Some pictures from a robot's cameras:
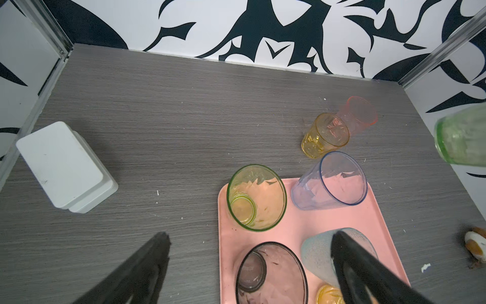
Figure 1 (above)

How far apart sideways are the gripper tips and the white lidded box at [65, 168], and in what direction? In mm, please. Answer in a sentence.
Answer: Compared with the fingertips, the white lidded box at [65, 168] sits off to the side by 290 millimeters to the left.
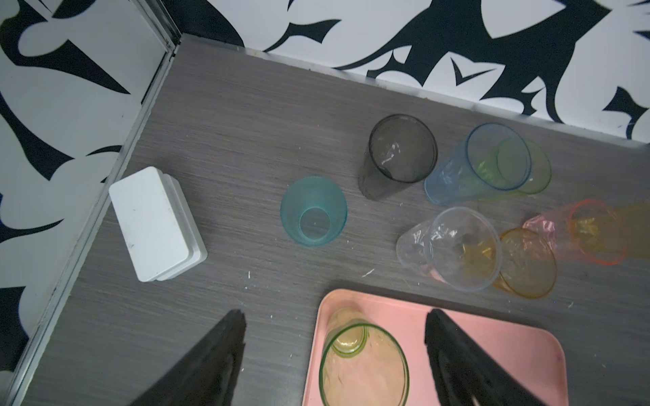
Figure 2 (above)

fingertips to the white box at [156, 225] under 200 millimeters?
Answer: no
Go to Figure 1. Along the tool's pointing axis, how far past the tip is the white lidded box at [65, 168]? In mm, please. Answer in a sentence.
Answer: The approach-axis offset between the TCP and the white lidded box at [65, 168] is 168 millimeters.
